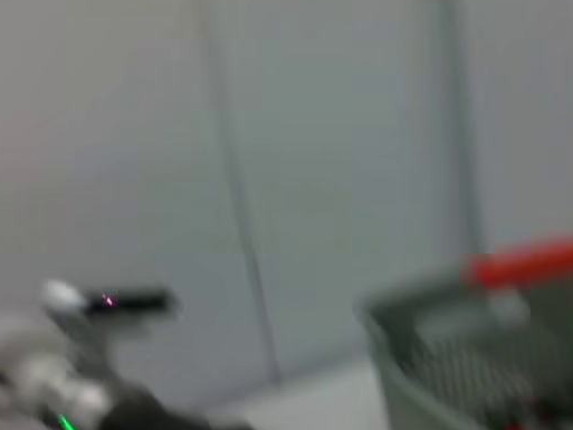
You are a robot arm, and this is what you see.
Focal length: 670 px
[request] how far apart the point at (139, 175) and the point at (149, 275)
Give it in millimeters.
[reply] 126 mm
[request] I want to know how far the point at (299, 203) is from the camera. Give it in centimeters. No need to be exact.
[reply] 90 cm
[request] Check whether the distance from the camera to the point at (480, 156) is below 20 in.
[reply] no
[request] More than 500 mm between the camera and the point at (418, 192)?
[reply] yes
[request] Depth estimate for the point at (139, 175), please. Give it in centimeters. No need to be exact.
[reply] 83 cm
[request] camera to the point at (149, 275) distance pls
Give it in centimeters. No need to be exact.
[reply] 85 cm
